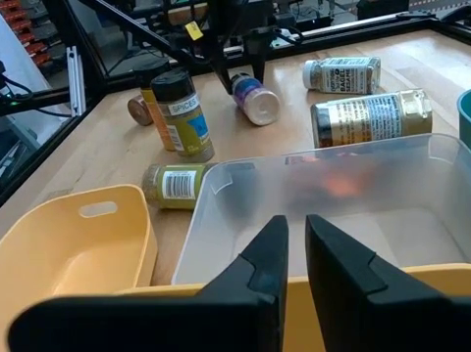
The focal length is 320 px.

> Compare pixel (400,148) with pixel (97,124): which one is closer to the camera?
Pixel (400,148).
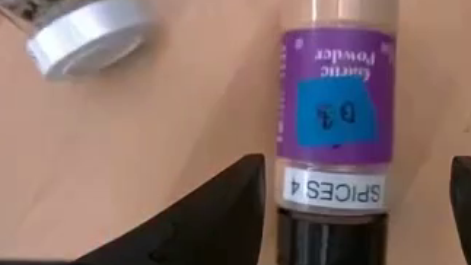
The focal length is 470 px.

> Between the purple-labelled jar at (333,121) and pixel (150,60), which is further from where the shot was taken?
Pixel (150,60).
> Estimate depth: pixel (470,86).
About 21.2 cm.
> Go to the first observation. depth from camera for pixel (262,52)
About 46.9 cm.
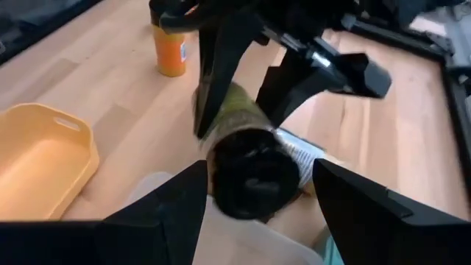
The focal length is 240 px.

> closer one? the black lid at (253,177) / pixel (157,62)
The black lid at (253,177).
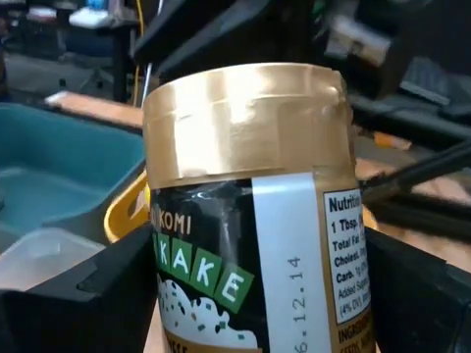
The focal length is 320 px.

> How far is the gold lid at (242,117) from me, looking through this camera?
About 7.0 cm.
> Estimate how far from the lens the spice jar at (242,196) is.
About 6.8 cm.
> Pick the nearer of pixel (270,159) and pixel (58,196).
Pixel (270,159).
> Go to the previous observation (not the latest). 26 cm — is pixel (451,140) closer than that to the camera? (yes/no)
No.
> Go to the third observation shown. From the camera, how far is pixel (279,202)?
About 11.5 cm.
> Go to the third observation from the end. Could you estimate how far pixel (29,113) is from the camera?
About 21.0 cm.
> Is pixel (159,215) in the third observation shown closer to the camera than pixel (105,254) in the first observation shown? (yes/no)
Yes.
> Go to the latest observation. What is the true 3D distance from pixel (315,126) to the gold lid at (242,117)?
About 1.7 cm.
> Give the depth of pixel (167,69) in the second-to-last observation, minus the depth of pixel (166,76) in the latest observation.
22.7 cm.
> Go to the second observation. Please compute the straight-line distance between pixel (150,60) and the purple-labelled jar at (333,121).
About 9.4 cm.
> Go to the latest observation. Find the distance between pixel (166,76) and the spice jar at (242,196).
About 11.5 cm.
